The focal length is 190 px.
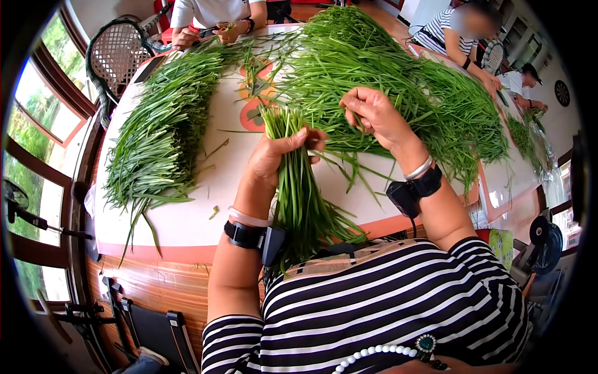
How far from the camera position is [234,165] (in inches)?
15.03

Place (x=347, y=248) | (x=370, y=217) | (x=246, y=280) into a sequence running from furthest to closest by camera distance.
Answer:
(x=370, y=217) → (x=347, y=248) → (x=246, y=280)

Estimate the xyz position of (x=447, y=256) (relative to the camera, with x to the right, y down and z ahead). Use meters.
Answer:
(0.203, 0.105, 0.180)

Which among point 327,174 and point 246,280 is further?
point 327,174

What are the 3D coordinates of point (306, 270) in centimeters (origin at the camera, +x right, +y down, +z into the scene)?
(1.4, 12.8, 24.2)

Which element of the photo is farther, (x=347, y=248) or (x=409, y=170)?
(x=347, y=248)

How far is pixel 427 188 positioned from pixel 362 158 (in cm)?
16.7

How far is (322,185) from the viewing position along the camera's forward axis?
37.2 centimetres

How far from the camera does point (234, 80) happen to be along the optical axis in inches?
17.91

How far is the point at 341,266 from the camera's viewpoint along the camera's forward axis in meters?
0.242

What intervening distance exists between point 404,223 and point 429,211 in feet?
0.419

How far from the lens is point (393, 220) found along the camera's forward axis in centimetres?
36.5

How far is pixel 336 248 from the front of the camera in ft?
0.992

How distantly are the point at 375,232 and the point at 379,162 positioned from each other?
0.150 meters

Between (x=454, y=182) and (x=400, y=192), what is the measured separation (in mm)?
297

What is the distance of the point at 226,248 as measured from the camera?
0.883ft

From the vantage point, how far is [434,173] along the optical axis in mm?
245

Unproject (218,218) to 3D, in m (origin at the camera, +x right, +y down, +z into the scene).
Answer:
(-0.152, 0.079, 0.345)

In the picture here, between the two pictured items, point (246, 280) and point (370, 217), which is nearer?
point (246, 280)

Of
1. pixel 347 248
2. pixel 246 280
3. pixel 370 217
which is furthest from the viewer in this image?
pixel 370 217

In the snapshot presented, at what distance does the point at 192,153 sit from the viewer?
0.364 metres

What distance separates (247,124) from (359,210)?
0.304 meters

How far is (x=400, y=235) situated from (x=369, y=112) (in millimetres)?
443
